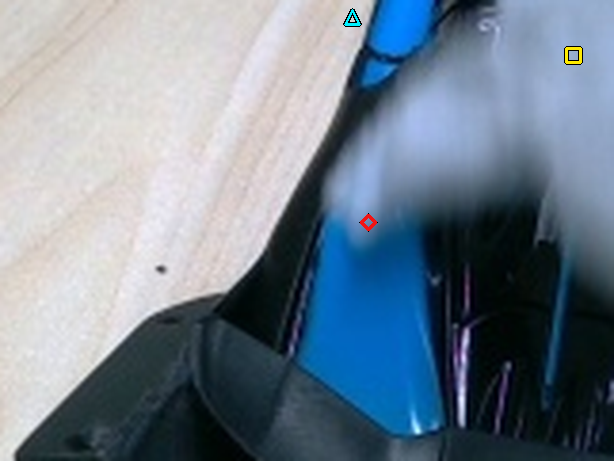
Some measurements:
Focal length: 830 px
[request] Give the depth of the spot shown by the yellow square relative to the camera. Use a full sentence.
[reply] The depth of the spot shown by the yellow square is 2.4 inches.
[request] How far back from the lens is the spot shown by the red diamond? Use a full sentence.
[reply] The spot shown by the red diamond sits 3.1 inches from the camera.
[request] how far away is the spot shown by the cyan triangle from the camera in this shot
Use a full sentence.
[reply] In camera coordinates, the spot shown by the cyan triangle has a depth of 5.9 inches.
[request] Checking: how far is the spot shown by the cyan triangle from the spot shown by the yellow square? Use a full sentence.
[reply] Going straight from the spot shown by the cyan triangle to the spot shown by the yellow square covers 3.7 inches.
